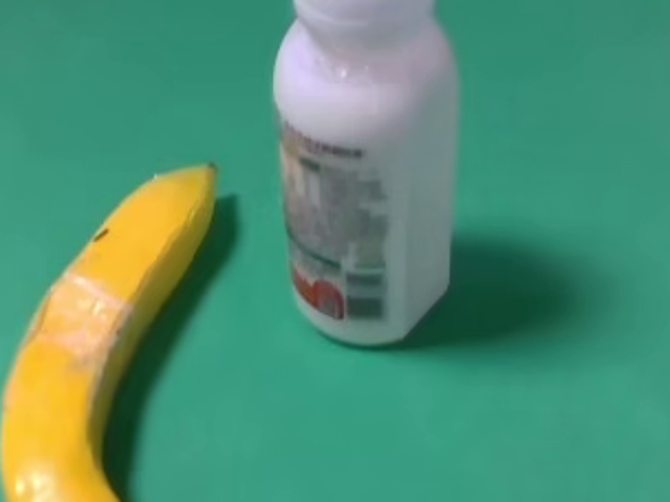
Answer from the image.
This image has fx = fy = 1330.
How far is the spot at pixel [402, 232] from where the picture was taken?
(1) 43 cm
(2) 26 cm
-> 1
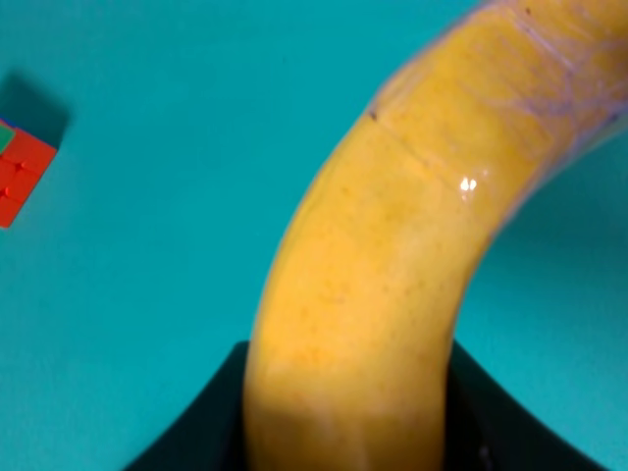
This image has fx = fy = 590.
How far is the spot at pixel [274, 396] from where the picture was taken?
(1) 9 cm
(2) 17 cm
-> 1
